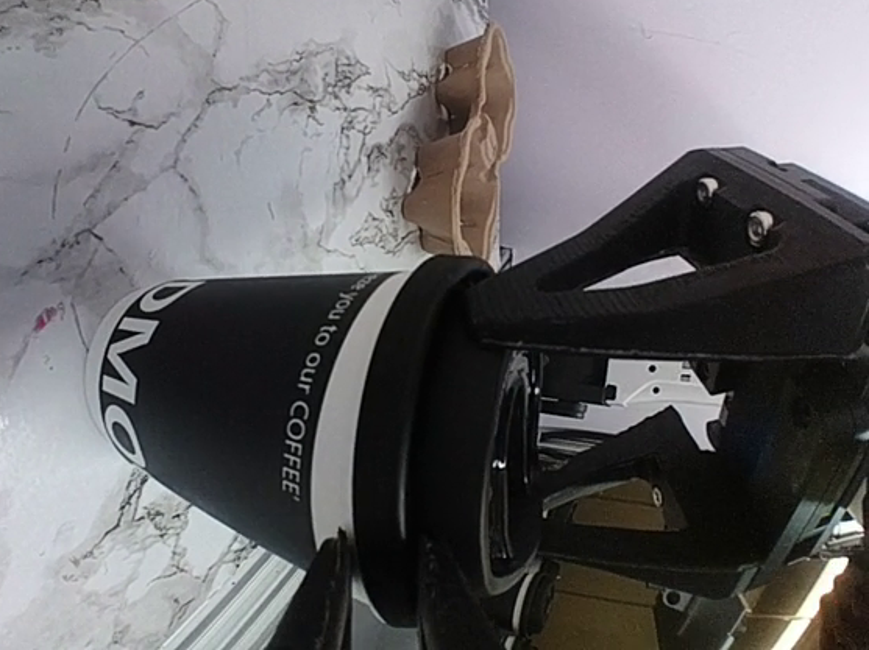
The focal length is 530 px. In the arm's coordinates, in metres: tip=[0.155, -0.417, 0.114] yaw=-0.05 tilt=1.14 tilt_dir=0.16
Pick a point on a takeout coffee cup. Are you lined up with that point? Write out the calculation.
Takeout coffee cup: at (259, 416)
Where the gripper would land, going straight down: (249, 514)
Gap right in the picture: about 0.001 m
Gap up in the picture: about 0.026 m
Picture right, in the arm's axes = (cos(yaw), sin(yaw)) = (cos(-0.05), sin(-0.05)) = (0.999, -0.050)
Picture up, in the arm's axes = (-sin(yaw), cos(yaw)) = (0.050, 0.999)
Move = gap right * picture right + gap up * picture up = 0.001 * (0.999, -0.050) + 0.026 * (0.050, 0.999) = (0.002, 0.026) m
Goal = tip + move = (0.155, -0.417) + (0.002, 0.026) = (0.157, -0.391) m
Distance to move = sqrt(0.002^2 + 0.026^2) = 0.026 m
Lined up (within 0.02 m)? 0.026 >= 0.02, so no
